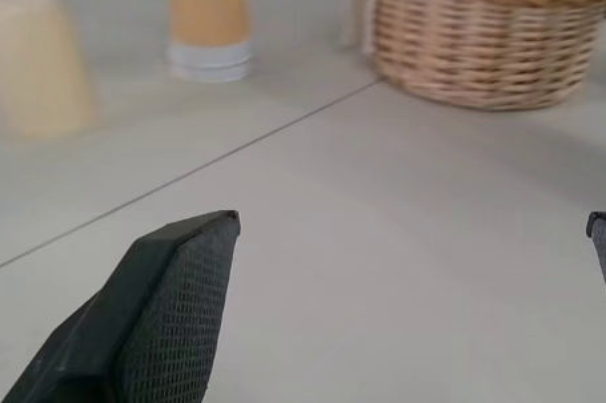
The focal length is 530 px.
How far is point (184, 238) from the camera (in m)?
0.080
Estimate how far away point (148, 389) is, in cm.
6.5
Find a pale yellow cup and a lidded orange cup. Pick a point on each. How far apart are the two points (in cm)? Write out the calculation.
Pale yellow cup: at (28, 61), depth ≈ 33.8 cm
Lidded orange cup: at (208, 11), depth ≈ 41.5 cm
Offset in the image plane ≈ 11.1 cm
Depth offset = 41.5 - 33.8 = 7.7 cm
Distance = √(offset in the image plane² + depth offset²) = √(11.1² + 7.7²) = 13.5 cm
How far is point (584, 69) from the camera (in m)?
0.454
